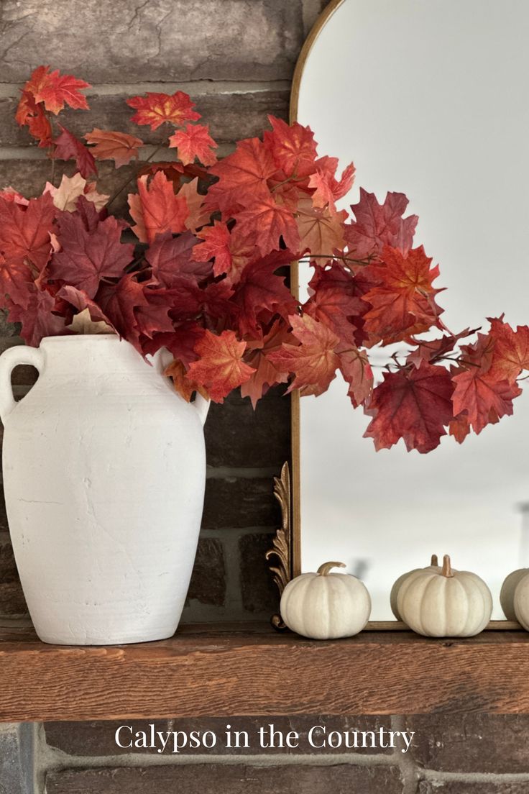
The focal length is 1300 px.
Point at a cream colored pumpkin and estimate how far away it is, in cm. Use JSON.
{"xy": [445, 603], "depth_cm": 136.9}
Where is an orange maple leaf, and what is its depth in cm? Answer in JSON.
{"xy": [482, 385], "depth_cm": 134.7}
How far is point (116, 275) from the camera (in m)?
1.355
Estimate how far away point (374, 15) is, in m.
1.558
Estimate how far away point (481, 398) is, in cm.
134.3
